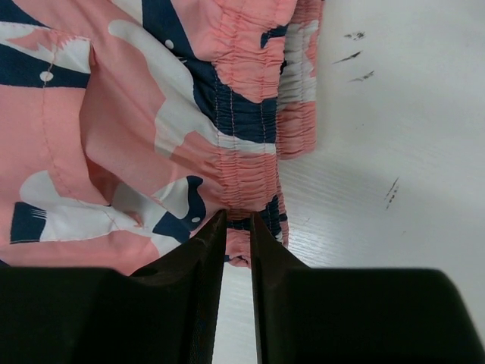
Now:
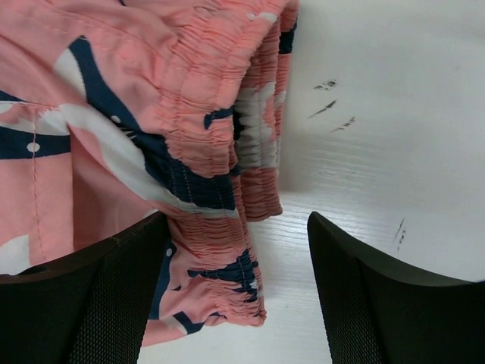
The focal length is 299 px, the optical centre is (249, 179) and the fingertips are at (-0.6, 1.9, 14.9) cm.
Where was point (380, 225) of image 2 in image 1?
[376, 181]
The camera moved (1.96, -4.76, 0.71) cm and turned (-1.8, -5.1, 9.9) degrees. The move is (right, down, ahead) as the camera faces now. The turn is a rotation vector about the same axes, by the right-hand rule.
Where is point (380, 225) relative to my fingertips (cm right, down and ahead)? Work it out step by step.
Match in image 1: (376, 181)
Lens distortion: small
Corrected for the turn = (376, 181) rotated by (1.8, 5.1, -9.9) degrees = (406, 146)
Shift in y = 146 - 225 = -79 px
Pixels from centre = 146 - 179 = -33 px
Depth = (focal length * move down - pixels from centre * move ahead) / shift = (299 * (-4.76) - (-33) * 0.71) / (-79) = (-1423.24 - (-23.43)) / (-79) = -1399.81 / (-79) = 17.7 cm
Right of the camera = (x - centre x) * depth / focal length = (380 - 249) * 17.7 / 299 = 7.8 cm
Down from the camera = (y - centre y) * depth / focal length = (225 - 179) * 17.7 / 299 = 2.7 cm
From the fingertips = (right, down, depth) - fingertips = (7.8, 2.7, 17.7) - (-0.6, 1.9, 14.9) = (8.4, 0.8, 2.8) cm
Between the fingers? no
